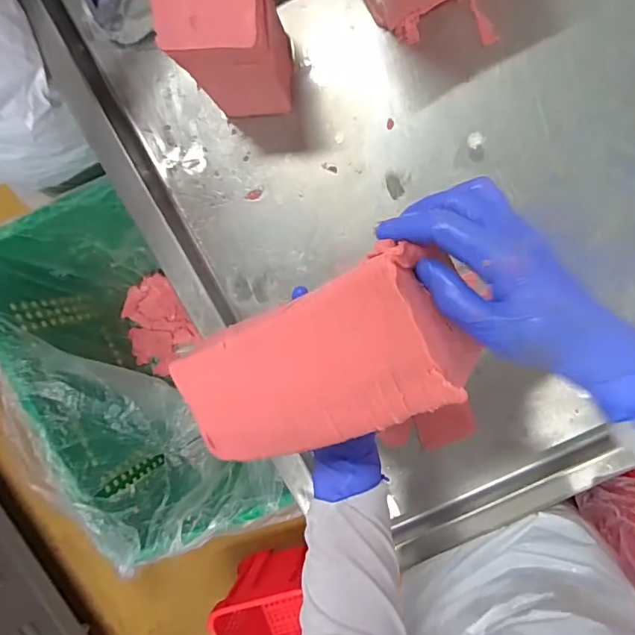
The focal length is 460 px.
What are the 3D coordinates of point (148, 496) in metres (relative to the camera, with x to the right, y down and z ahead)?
(-0.263, 0.293, 0.809)

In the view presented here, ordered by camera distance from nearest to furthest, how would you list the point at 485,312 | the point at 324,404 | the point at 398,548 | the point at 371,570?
the point at 485,312 → the point at 324,404 → the point at 371,570 → the point at 398,548

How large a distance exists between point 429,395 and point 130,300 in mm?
839

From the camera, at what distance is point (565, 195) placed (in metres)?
0.540

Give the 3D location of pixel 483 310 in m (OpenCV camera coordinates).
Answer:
(0.093, -0.004, 0.245)

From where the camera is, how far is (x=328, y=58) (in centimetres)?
59.3

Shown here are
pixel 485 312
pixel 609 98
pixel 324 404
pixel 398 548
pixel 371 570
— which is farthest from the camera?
pixel 398 548

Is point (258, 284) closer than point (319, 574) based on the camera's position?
No

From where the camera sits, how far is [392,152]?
58.8 centimetres

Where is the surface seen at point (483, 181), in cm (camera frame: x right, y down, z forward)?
(10.1, -8.1, 26.4)

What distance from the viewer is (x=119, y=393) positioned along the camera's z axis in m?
0.813

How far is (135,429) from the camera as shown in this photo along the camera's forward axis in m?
0.848

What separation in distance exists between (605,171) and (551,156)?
0.070 metres

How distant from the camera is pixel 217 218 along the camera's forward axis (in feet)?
2.073

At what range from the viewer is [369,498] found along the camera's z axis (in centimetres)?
42.5

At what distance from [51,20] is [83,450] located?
0.593 m

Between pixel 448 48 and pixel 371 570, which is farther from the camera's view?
pixel 448 48

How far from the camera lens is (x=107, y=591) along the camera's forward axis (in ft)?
6.115

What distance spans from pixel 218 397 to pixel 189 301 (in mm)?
278

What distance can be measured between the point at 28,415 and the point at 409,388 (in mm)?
688

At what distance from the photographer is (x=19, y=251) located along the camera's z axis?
2.543 feet

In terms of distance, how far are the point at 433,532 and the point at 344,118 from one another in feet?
1.843

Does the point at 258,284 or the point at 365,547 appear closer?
the point at 365,547
